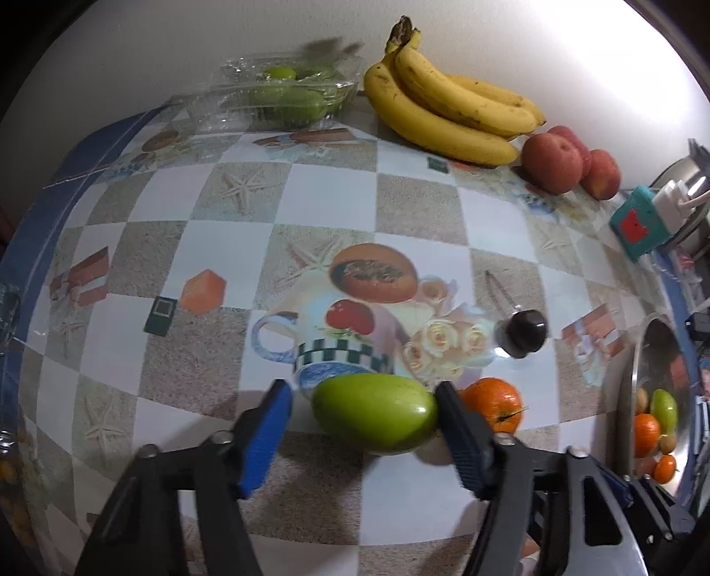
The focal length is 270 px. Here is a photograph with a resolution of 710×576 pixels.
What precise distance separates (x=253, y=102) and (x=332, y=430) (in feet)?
0.944

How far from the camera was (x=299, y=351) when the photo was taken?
0.139 m

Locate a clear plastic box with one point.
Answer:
[275, 95]

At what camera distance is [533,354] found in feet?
0.504

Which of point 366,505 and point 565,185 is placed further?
point 565,185

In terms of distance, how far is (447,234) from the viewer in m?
0.179

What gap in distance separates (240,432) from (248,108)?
292 millimetres

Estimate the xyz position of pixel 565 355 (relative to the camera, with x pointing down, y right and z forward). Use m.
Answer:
(0.032, 0.151, 0.157)

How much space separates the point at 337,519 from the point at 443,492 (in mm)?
57

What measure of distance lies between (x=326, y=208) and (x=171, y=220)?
0.385ft

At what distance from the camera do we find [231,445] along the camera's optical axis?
0.068m

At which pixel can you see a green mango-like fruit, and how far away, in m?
[375,412], 0.100 m

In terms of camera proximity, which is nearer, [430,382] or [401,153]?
[430,382]

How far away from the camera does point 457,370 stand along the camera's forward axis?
5.68 inches

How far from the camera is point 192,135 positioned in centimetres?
20.6

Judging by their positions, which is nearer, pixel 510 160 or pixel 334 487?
pixel 334 487

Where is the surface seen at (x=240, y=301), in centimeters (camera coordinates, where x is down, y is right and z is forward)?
(-0.6, -6.8, 14.5)

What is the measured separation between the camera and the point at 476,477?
0.211 feet

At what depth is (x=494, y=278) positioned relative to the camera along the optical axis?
171 mm
